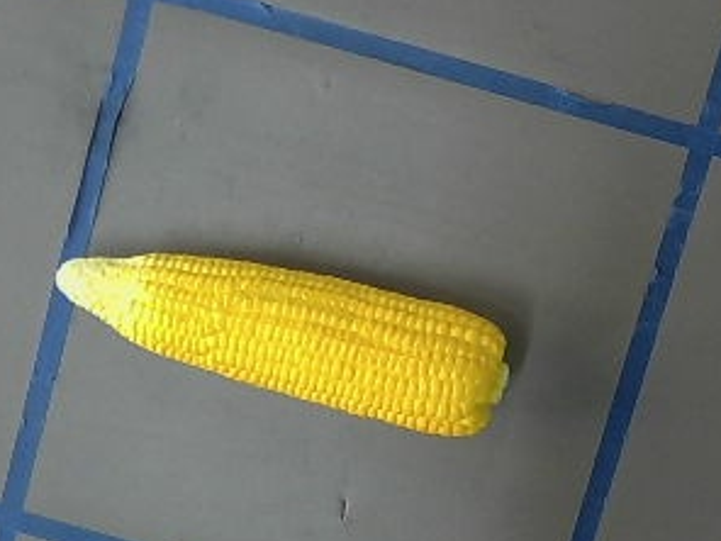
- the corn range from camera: 17 inches
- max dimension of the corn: 7 inches
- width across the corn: 2 inches
